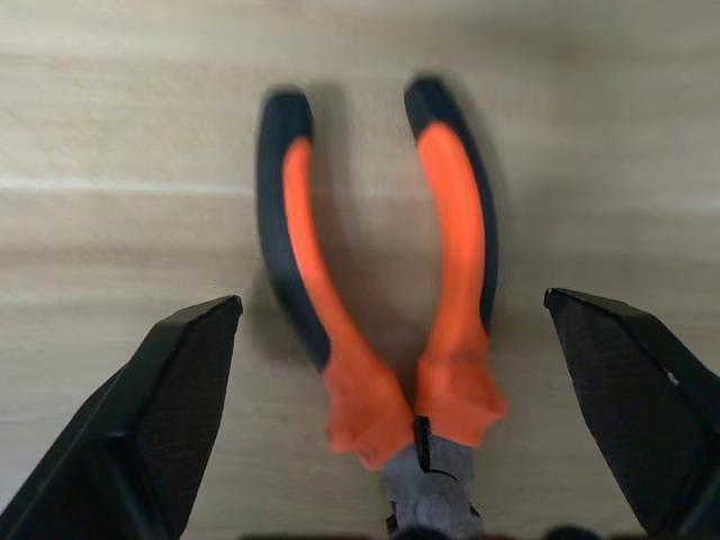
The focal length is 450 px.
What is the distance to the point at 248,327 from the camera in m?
0.111

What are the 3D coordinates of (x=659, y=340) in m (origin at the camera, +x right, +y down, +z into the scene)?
(0.051, 0.012, 0.073)

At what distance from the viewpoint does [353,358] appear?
3.87 inches

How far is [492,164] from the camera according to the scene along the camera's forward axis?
0.396 ft

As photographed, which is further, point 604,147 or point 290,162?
point 604,147

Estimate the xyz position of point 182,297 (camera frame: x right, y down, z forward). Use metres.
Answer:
(-0.043, 0.007, 0.110)

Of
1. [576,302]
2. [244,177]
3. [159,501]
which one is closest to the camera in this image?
[159,501]

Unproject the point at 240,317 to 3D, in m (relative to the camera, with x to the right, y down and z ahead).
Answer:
(-0.028, 0.012, 0.110)

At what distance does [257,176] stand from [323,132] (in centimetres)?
2.3

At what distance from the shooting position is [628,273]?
123 mm

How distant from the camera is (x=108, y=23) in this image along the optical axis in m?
0.114

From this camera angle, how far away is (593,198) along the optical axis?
124 millimetres

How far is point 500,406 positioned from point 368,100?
3.30 inches

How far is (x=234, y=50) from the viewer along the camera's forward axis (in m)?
0.117

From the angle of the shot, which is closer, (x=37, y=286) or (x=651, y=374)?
(x=651, y=374)

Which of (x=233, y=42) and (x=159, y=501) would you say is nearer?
(x=159, y=501)

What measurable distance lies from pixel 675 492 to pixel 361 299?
0.232 ft

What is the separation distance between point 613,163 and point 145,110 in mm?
129

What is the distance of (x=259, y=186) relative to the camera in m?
0.105

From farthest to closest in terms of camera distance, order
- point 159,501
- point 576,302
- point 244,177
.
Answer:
point 244,177 → point 576,302 → point 159,501

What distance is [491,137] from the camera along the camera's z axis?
0.399 feet
